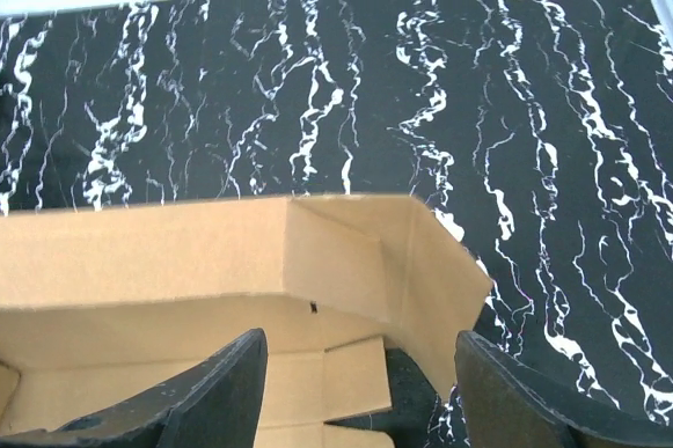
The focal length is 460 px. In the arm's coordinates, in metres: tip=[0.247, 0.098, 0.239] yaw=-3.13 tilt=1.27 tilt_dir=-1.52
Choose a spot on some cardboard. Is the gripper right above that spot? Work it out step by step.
Cardboard: pixel (111, 300)
Going straight down, the gripper lands at: (396, 418)
Gap right in the picture ≈ -0.118 m
Gap up in the picture ≈ 0.033 m
Picture right, in the arm's axes = (cos(yaw), sin(yaw)) = (cos(-3.13), sin(-3.13)) = (-1.000, -0.012)
Picture up, in the arm's axes = (-sin(yaw), cos(yaw)) = (0.012, -1.000)
Move = gap right · picture right + gap up · picture up = -0.118 · (-1.000, -0.012) + 0.033 · (0.012, -1.000) = (0.118, -0.032) m
New position = tip + move = (0.247, 0.098) + (0.118, -0.032) = (0.365, 0.066) m
Length of the move = √(0.118² + (-0.032)²) = 0.122 m
Lined up (within 0.02 m)? 0.122 ≥ 0.02, so no
